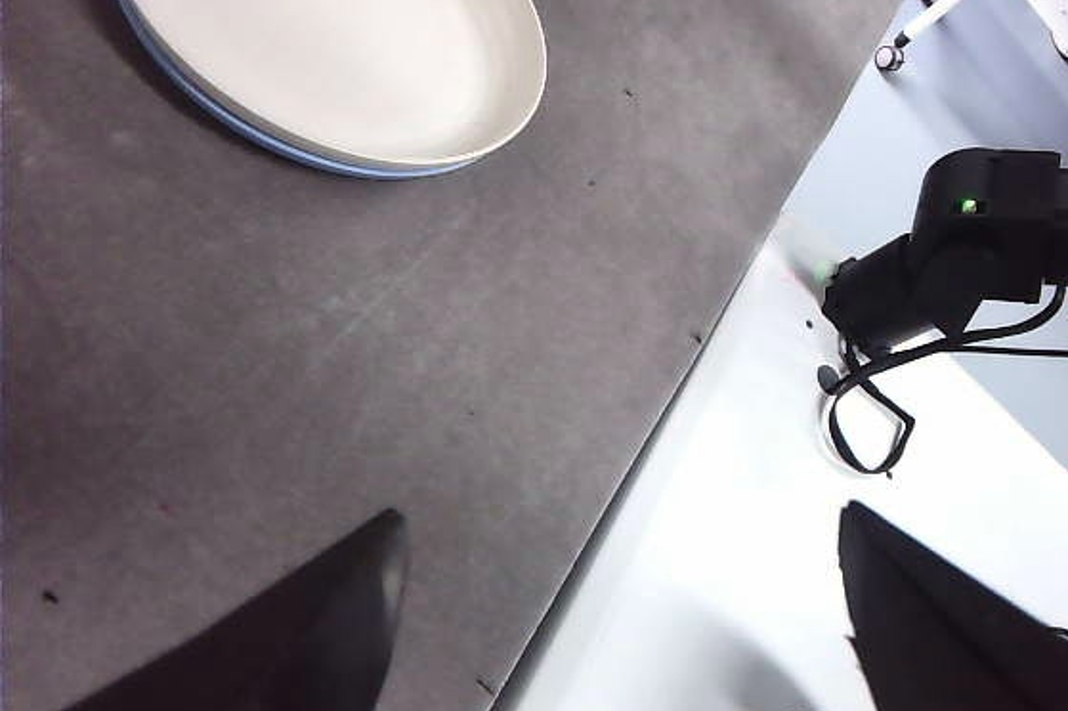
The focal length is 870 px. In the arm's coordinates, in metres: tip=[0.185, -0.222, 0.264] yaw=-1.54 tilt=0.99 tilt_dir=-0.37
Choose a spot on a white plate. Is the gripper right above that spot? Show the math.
White plate: at (314, 8)
Spot straight below the gripper: (279, 709)
Gap right in the picture ≈ -0.046 m (measured parallel to the ground, though from here the point appears right of the landing spot)
Gap up in the picture ≈ 0.307 m
Picture right, in the arm's axes = (cos(yaw), sin(yaw)) = (cos(-1.54), sin(-1.54)) = (0.031, -1.000)
Picture up, in the arm's axes = (-sin(yaw), cos(yaw)) = (1.000, 0.031)
Move = gap right × picture right + gap up × picture up = -0.046 × (0.031, -1.000) + 0.307 × (1.000, 0.031) = (0.306, 0.056) m
Goal = tip + move = (0.185, -0.222) + (0.306, 0.056) = (0.491, -0.166) m
Length of the move = √(0.306² + 0.056²) = 0.311 m
Lined up (within 0.02 m)? 0.311 ≥ 0.02, so no
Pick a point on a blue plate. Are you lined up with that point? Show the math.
Blue plate: at (190, 88)
Spot straight below the gripper: (279, 709)
Gap right in the picture ≈ -0.084 m
Gap up in the picture ≈ 0.225 m
Picture right, in the arm's axes = (cos(yaw), sin(yaw)) = (cos(-1.54), sin(-1.54)) = (0.031, -1.000)
Picture up, in the arm's axes = (-sin(yaw), cos(yaw)) = (1.000, 0.031)
Move = gap right × picture right + gap up × picture up = -0.084 × (0.031, -1.000) + 0.225 × (1.000, 0.031) = (0.222, 0.091) m
Goal = tip + move = (0.185, -0.222) + (0.222, 0.091) = (0.407, -0.131) m
Length of the move = √(0.222² + 0.091²) = 0.240 m
Lined up (within 0.02 m)? 0.240 ≥ 0.02, so no
